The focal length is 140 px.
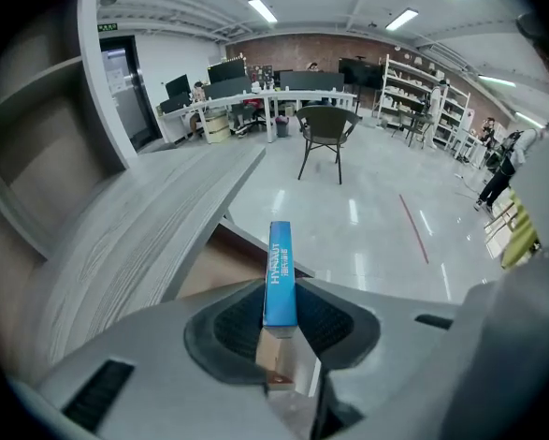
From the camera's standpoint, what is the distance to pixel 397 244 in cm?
79.6

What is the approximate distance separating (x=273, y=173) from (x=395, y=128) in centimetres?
421.2

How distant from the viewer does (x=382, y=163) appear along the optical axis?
1483 mm

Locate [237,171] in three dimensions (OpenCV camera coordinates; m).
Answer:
(-0.042, -0.053, 0.149)

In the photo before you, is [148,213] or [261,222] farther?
[261,222]

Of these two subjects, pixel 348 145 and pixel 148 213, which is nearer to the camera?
pixel 148 213

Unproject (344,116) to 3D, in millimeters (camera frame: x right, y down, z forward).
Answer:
(503, -736, 795)

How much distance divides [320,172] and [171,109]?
2.822 meters

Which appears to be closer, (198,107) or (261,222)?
(261,222)

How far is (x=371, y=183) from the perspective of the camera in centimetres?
122.3

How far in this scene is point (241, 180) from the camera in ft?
0.477

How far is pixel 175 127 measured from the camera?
2.369 meters

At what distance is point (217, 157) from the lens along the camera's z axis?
0.178m

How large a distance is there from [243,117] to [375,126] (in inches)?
126.04

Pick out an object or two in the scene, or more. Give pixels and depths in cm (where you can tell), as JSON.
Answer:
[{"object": "grey wood-grain tabletop", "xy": [152, 227], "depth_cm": 10.2}, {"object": "open wood-lined drawer", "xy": [213, 267]}]

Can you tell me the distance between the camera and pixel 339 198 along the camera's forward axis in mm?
1130

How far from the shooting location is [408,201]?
102.9cm

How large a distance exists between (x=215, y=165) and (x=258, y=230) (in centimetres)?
83.5
